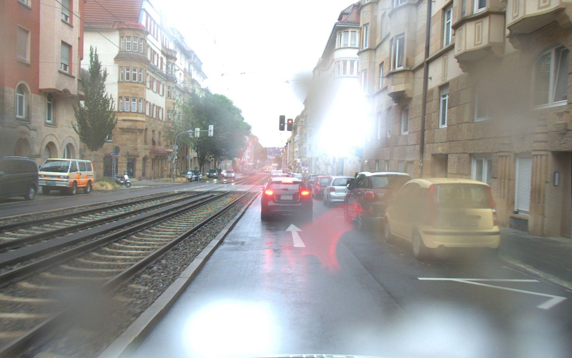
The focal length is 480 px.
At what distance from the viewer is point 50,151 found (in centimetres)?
3493

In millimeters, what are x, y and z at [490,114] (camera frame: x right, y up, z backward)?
(6845, 2020, -16471)

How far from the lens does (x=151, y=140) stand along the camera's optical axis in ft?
200

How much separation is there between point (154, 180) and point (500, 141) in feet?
175

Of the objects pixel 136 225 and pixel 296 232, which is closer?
pixel 296 232

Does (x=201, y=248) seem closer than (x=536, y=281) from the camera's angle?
No

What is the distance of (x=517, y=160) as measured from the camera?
14.2 m

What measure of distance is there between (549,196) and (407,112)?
15.8 m

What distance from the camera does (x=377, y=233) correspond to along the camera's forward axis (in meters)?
13.2

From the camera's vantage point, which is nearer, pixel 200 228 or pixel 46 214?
pixel 200 228

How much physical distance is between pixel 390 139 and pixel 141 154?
36.0 metres

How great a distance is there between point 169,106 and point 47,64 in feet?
121

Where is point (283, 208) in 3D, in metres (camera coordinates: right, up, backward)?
(-0.25, -0.99, -15.57)

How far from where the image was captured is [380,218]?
13241 millimetres

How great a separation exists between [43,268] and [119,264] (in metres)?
1.27

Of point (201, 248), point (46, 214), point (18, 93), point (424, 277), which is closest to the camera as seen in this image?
point (424, 277)

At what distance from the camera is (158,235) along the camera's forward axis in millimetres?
12505

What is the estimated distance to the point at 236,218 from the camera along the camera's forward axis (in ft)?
52.0

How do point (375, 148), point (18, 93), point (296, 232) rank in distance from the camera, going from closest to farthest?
point (296, 232)
point (18, 93)
point (375, 148)

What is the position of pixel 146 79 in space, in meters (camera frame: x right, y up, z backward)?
(-16.96, 10.81, -56.37)

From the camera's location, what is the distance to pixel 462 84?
18409 mm

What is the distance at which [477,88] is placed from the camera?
57.3 ft

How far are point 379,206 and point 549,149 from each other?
15.0 ft
